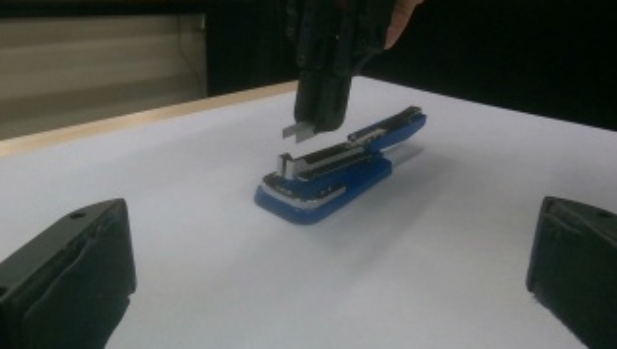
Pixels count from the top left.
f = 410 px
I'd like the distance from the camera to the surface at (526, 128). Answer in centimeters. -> 54.3 cm.
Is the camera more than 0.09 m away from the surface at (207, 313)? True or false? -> True.
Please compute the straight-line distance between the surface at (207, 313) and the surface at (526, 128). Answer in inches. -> 19.2 in.
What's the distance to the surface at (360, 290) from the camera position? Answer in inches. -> 9.1 in.
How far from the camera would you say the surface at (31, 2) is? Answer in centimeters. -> 124.4 cm.
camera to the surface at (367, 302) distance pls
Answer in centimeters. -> 22.3 cm.
